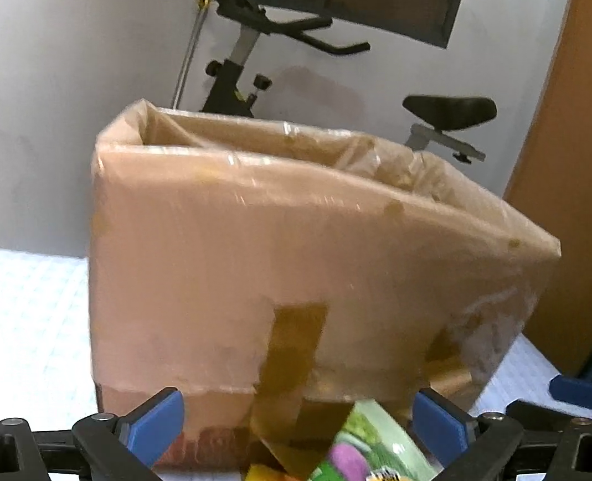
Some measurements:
> How far from the camera would you say the point at [377, 73] is (cm)? Leave out the unit.
129.8
> Can you see a tall brown cardboard box?
yes
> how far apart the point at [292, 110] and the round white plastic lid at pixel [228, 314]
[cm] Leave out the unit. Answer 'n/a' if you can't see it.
n/a
> Tell me how far into the scene the point at [318, 412] sits, measured from the camera. [cm] Leave out the unit.
25.5
